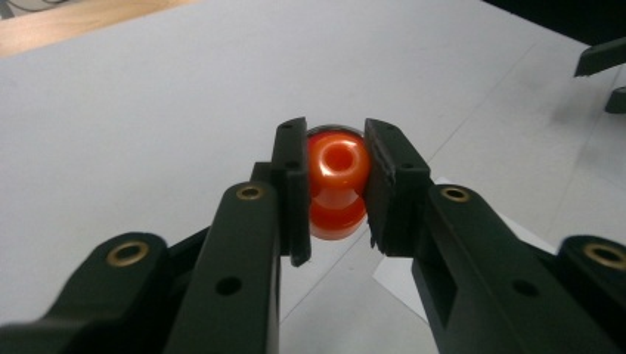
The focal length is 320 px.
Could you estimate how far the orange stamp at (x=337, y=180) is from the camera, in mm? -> The depth is 99 mm.
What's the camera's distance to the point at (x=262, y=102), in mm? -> That's 259 mm.
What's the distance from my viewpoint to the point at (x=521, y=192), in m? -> The depth is 0.238 m.
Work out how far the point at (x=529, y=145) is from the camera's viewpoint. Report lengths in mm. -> 272 mm from the camera.
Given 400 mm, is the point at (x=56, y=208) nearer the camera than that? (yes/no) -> yes
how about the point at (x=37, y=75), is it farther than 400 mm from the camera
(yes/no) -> no
